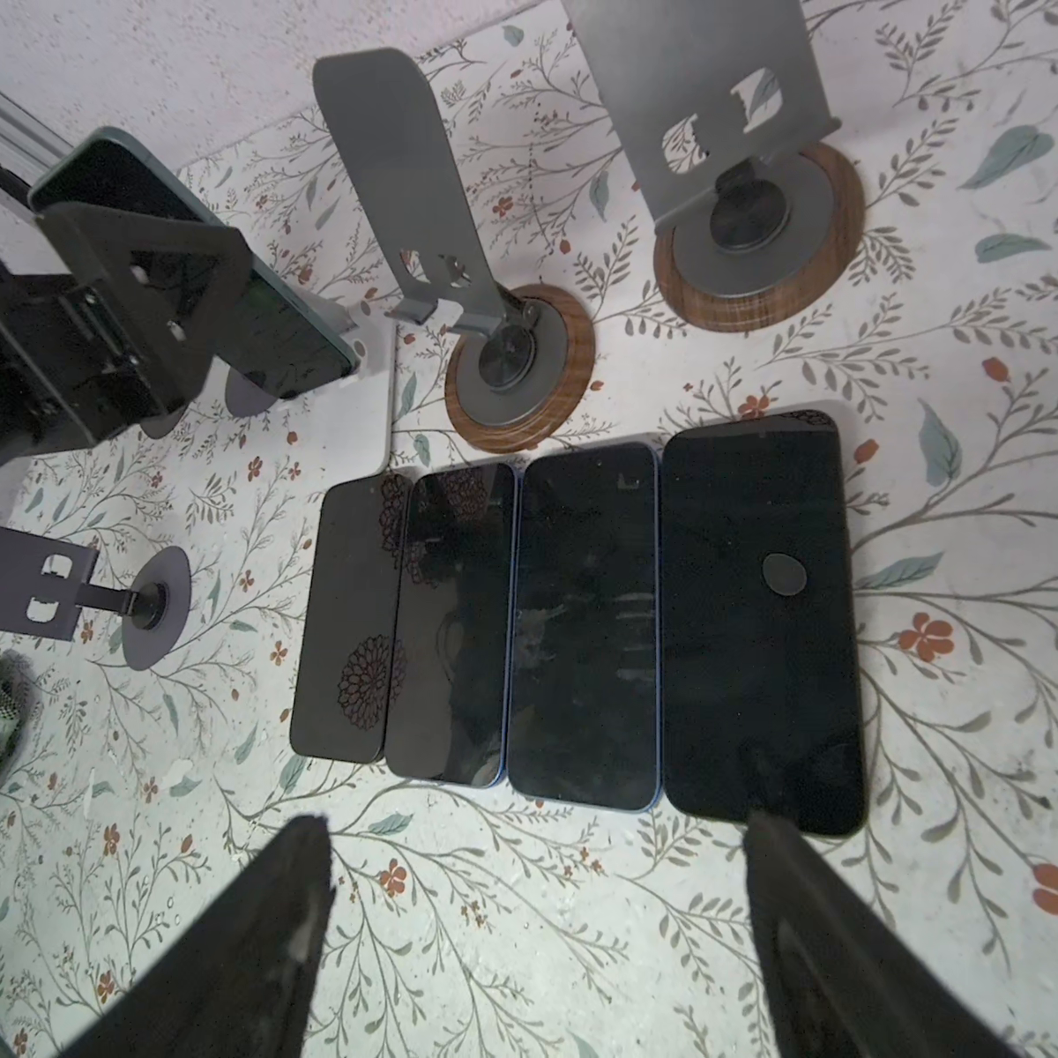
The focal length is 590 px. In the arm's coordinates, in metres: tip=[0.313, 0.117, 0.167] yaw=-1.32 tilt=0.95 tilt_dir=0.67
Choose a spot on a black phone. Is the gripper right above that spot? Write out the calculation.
Black phone: at (759, 622)
Where the gripper would land: (734, 795)
Offset right in the image ≈ 0.017 m
Offset up in the image ≈ 0.057 m
Image right, in the arm's axes = (cos(yaw), sin(yaw)) = (cos(-1.32), sin(-1.32)) = (0.248, -0.969)
Image up, in the arm's axes = (-sin(yaw), cos(yaw)) = (0.969, 0.248)
Move = offset right · image right + offset up · image up = 0.017 · (0.248, -0.969) + 0.057 · (0.969, 0.248) = (0.059, -0.002) m
New position = tip + move = (0.313, 0.117) + (0.059, -0.002) = (0.372, 0.115) m
Distance to move = √(0.059² + (-0.002)²) = 0.059 m
Lined up (within 0.02 m)? 0.059 ≥ 0.02, so no
